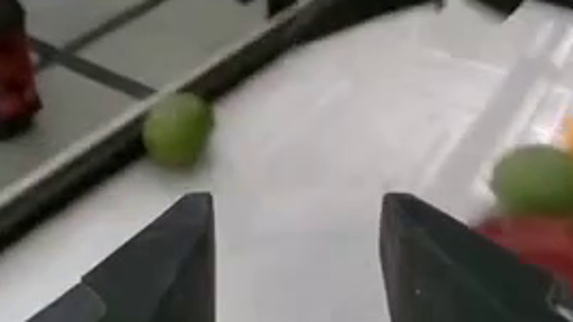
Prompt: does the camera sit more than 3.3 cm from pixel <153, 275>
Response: Yes

